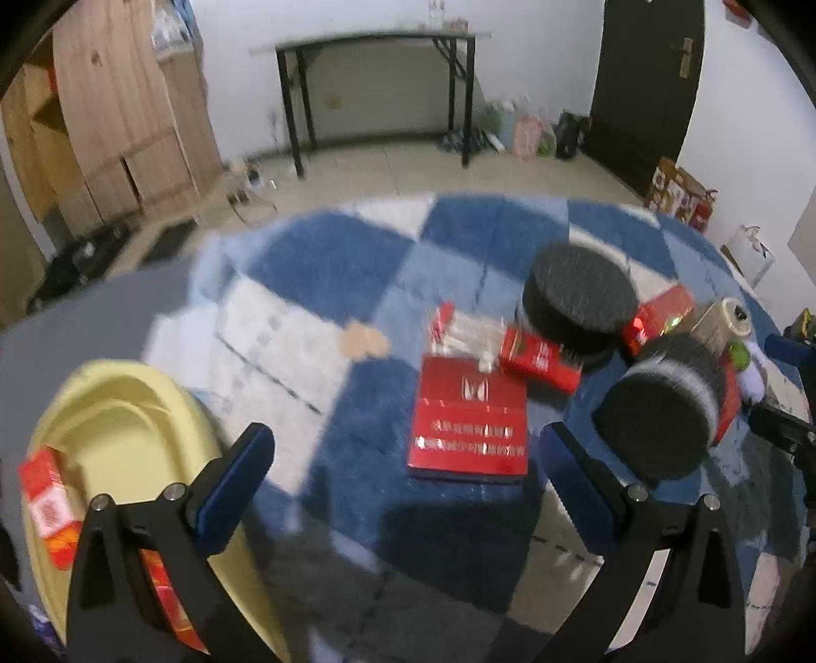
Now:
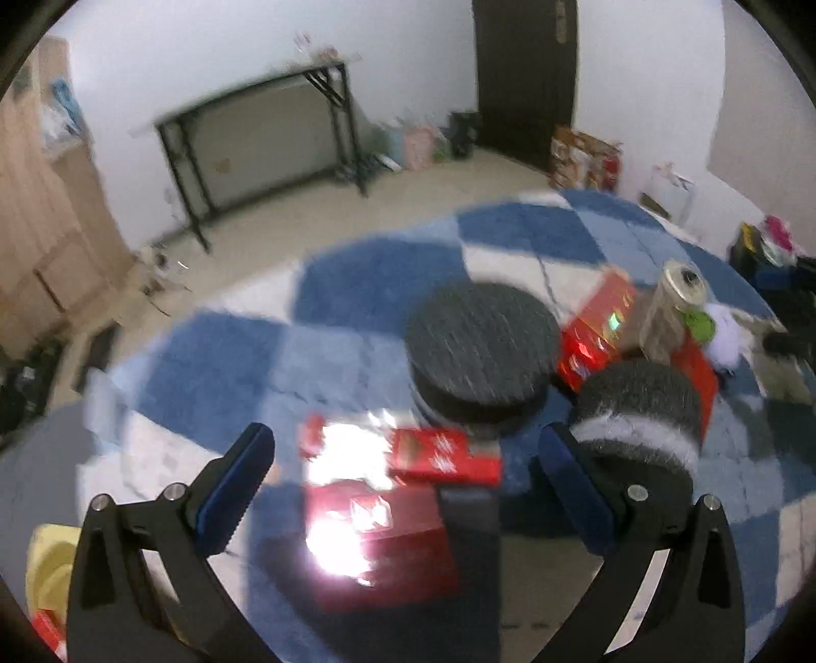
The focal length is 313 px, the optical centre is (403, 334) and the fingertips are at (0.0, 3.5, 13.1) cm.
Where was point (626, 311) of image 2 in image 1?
[684, 317]
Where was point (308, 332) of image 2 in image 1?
[435, 251]
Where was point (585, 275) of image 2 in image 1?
[659, 282]
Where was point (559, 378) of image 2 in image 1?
[624, 342]
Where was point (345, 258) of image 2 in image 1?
[470, 204]
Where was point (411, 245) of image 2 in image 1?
[525, 211]
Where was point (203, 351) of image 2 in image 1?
[329, 240]
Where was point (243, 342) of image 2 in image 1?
[370, 243]
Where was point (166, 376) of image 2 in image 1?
[286, 252]
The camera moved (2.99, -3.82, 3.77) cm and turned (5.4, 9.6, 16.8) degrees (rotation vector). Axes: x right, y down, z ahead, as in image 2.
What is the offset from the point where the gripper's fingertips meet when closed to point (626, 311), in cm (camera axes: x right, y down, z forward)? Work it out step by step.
Match in image 1: (684, 317)
Lens distortion: too large to triangulate
Depth ≈ 16.0 cm
Right of the camera ≈ 14.0 cm
Down from the camera ≈ -1.4 cm
From the fingertips = (right, down, depth) − fingertips = (14.0, -1.4, 16.0) − (0.0, 3.5, 13.1) = (14.0, -4.9, 2.9) cm
Between the fingers? no
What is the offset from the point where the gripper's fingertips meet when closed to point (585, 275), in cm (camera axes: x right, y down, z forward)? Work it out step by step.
Match in image 1: (659, 282)
Lens distortion: too large to triangulate
Depth ≈ 20.9 cm
Right of the camera ≈ 14.0 cm
Down from the camera ≈ -4.6 cm
From the fingertips = (right, down, depth) − fingertips = (14.0, -4.6, 20.9) − (0.0, 3.5, 13.1) = (14.0, -8.1, 7.8) cm
Between the fingers? no
